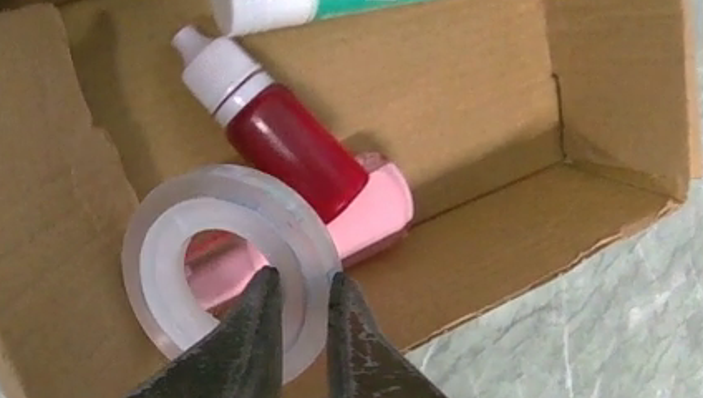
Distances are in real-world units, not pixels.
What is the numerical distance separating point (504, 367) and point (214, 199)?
0.15 meters

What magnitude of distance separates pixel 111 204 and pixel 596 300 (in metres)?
0.18

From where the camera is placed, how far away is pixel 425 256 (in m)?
0.21

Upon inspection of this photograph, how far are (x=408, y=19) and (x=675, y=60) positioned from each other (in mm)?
74

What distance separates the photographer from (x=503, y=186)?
0.773 ft

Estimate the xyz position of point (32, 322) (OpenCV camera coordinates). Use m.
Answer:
(-0.061, 0.024, 0.135)

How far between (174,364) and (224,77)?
9.2 cm

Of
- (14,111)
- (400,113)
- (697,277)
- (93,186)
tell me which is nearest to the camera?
(14,111)

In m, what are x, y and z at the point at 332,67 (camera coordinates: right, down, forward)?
(-0.005, -0.037, 0.203)

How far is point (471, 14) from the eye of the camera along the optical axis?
0.722 ft

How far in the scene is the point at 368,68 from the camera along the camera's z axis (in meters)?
0.21

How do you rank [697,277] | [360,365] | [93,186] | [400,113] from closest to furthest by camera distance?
1. [360,365]
2. [93,186]
3. [400,113]
4. [697,277]

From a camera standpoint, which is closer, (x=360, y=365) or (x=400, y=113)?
(x=360, y=365)

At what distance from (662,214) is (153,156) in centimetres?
14.3

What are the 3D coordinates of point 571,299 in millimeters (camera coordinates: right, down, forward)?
(80, 37, 261)

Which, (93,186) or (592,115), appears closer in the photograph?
(93,186)

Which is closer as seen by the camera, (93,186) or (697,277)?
(93,186)

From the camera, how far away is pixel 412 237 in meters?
0.22

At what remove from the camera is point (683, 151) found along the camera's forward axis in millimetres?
200

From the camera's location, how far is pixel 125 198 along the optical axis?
16.7cm

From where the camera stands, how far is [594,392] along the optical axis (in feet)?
0.90

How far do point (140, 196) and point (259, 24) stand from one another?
5.4cm

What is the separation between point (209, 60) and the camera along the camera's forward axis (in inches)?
6.75
